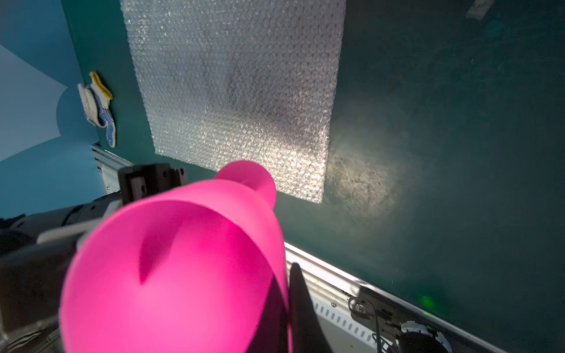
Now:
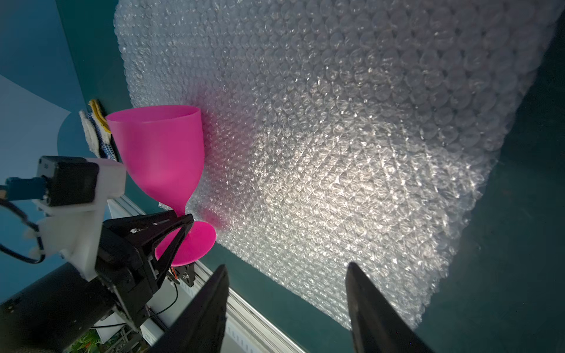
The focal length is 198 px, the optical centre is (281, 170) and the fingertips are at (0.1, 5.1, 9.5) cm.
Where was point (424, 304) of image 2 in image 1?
[321, 174]
